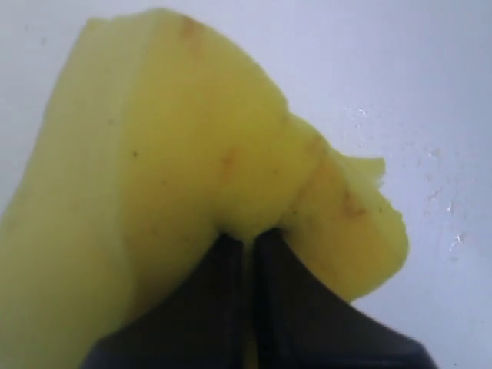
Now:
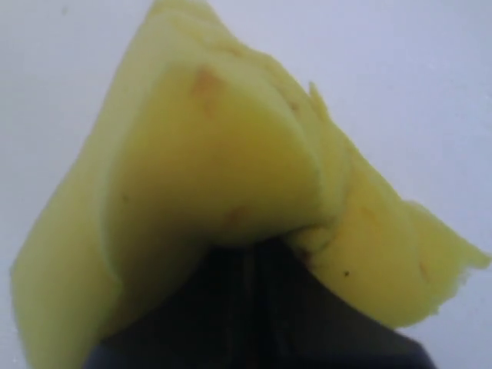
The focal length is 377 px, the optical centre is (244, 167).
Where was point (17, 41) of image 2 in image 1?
out of view
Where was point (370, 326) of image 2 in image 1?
on the gripper
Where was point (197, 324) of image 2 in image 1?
on the gripper
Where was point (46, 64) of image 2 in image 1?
out of view
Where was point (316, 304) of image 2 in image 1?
on the gripper
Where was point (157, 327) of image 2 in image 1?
on the gripper
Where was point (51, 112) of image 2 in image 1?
out of view
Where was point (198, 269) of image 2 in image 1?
on the gripper
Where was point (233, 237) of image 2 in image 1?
on the gripper
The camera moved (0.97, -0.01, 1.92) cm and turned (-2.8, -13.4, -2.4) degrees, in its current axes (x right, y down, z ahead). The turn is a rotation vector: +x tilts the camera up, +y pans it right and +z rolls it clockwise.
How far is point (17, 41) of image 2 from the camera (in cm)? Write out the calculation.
Match in image 1: out of view, so can't triangulate
Depth by eye ≈ 11.2 cm
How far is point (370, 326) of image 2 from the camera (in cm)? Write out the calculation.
Match in image 1: it moves with the camera, so can't triangulate
Depth by eye ≈ 6.3 cm
